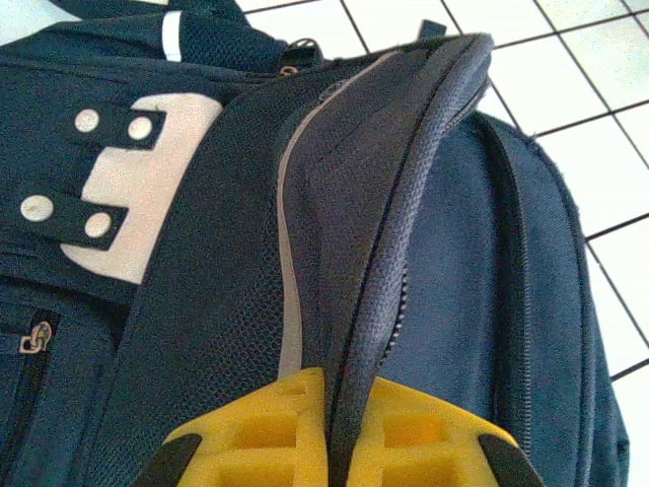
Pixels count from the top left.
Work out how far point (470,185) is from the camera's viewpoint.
7.5 in.
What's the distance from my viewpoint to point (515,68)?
15.0 in.
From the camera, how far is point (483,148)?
7.9 in.
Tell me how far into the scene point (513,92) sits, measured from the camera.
14.6 in.
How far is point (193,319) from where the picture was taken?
6.1 in.
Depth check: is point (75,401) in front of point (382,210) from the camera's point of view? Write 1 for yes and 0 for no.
0
